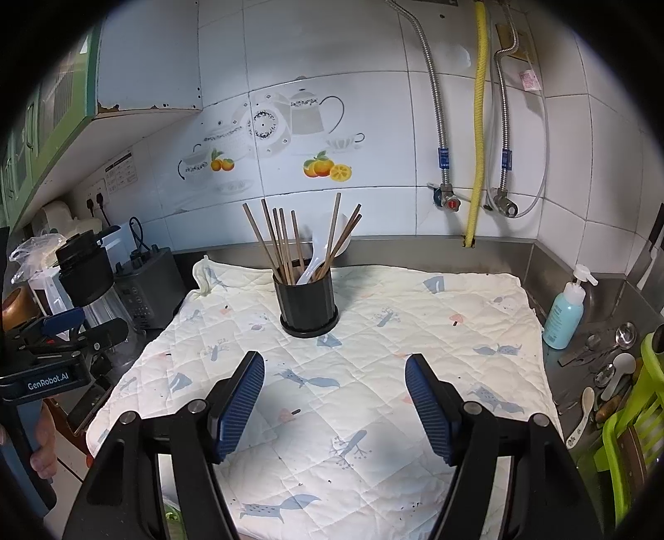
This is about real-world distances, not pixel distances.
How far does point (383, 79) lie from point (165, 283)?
66.4 cm

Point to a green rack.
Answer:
[631, 420]

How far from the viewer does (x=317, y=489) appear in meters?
0.22

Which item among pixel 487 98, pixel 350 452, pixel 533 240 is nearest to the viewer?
pixel 350 452

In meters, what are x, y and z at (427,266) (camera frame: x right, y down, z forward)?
(0.211, -0.046, 0.542)

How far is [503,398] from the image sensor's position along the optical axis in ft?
0.93

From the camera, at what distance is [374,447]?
266 millimetres

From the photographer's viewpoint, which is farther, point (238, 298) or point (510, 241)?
point (238, 298)

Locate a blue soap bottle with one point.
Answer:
(566, 312)

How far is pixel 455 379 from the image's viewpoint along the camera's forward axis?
0.33m

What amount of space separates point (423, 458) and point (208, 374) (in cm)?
36.3

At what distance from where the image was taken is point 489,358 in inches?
13.85

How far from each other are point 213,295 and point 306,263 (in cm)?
29.5

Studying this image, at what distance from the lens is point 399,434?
277 mm

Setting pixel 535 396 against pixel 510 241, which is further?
pixel 510 241

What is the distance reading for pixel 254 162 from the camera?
49.4cm

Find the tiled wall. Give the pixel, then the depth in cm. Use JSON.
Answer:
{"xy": [461, 124], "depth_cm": 38.7}

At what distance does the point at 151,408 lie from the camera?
0.32 m

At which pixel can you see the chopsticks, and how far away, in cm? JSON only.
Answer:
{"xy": [282, 241], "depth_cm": 47.6}

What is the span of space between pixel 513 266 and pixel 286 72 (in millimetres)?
671

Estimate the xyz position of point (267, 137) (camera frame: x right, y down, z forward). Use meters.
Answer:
(-0.140, -0.316, 0.461)
